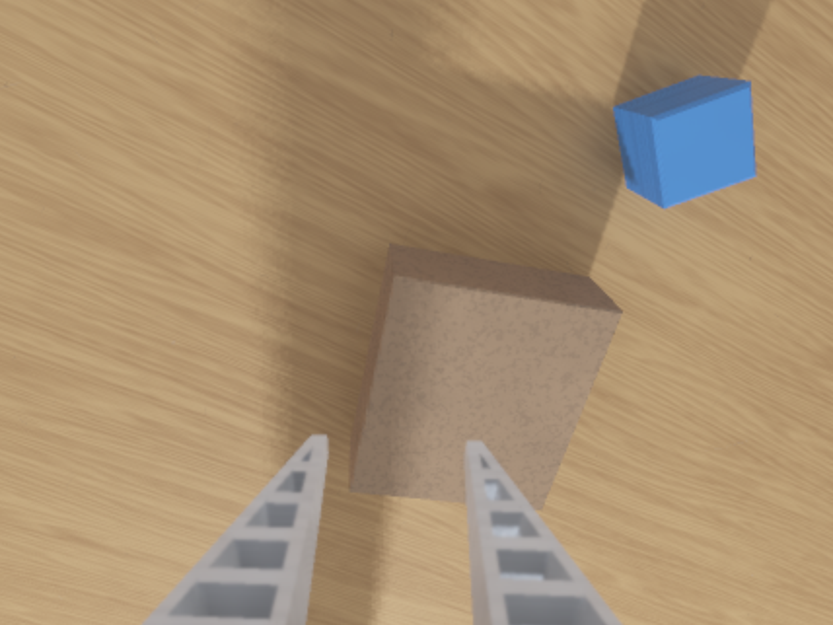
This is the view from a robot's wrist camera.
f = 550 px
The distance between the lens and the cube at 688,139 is 18.7 cm.
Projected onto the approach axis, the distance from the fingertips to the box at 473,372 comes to 8.1 cm.
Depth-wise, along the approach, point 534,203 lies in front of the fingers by 12.9 cm.
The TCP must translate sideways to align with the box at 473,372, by 2.8 cm right.
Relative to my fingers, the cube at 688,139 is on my right.
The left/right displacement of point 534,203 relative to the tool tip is 5.3 cm right.
